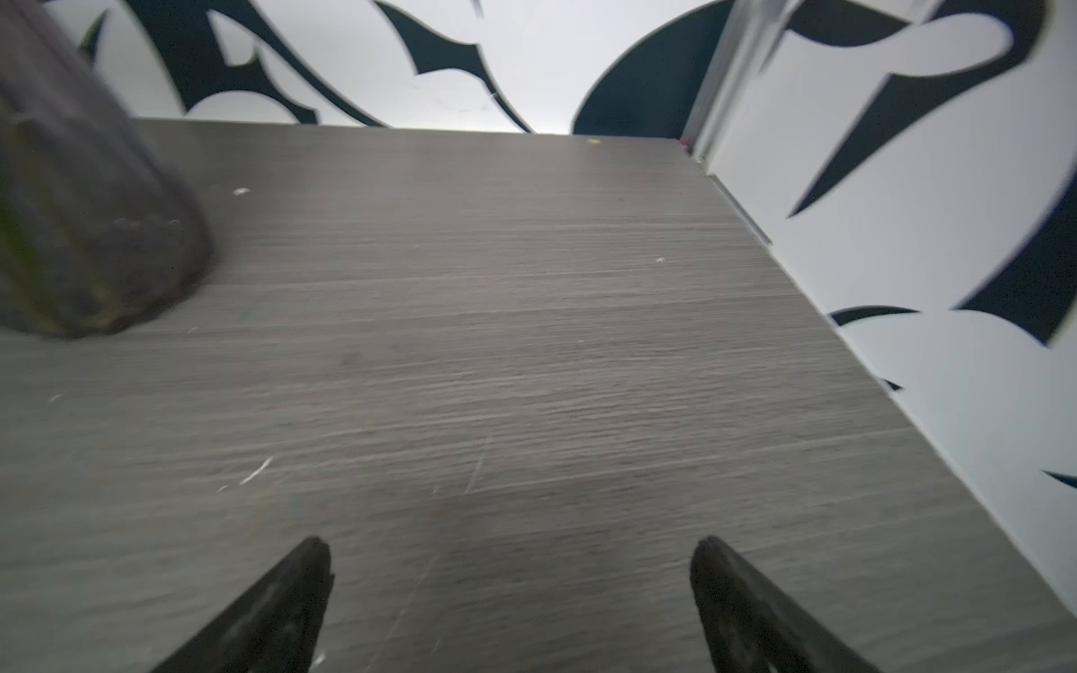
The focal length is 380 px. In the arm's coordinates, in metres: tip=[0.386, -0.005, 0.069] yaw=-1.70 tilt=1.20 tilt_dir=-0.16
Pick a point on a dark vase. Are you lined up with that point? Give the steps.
Dark vase: at (87, 222)
Spot straight below the gripper: (508, 602)
Offset right in the image ≈ -0.185 m
Offset up in the image ≈ 0.119 m
Image right, in the arm's axes = (cos(yaw), sin(yaw)) = (cos(-1.70), sin(-1.70)) = (-0.129, -0.992)
Image up, in the arm's axes = (-sin(yaw), cos(yaw)) = (0.992, -0.129)
Move = offset right × image right + offset up × image up = -0.185 × (-0.129, -0.992) + 0.119 × (0.992, -0.129) = (0.142, 0.168) m
New position = tip + move = (0.386, -0.005) + (0.142, 0.168) = (0.528, 0.163) m
Length of the move = √(0.142² + 0.168²) = 0.220 m
Lined up (within 0.02 m)? 0.220 ≥ 0.02, so no
